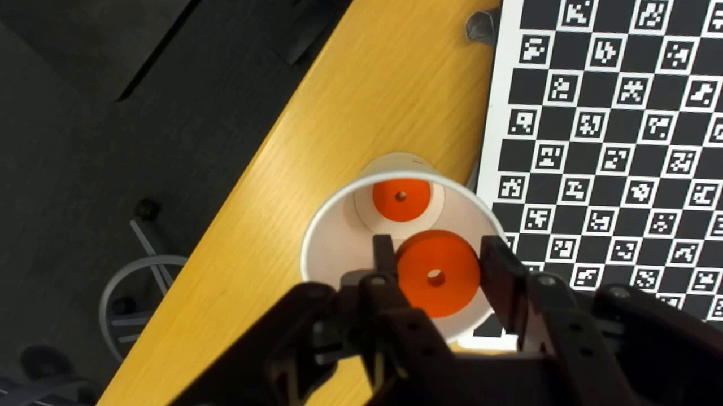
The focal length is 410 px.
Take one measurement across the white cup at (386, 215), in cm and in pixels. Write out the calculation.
Actual size ≈ 7.1 cm
Edge pixels: (305, 235), (474, 194)
Size in the image = √((474 - 305)² + (235 - 194)²) = 174 px
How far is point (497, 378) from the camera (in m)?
0.089
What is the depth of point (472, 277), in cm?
16.5
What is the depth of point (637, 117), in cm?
24.1
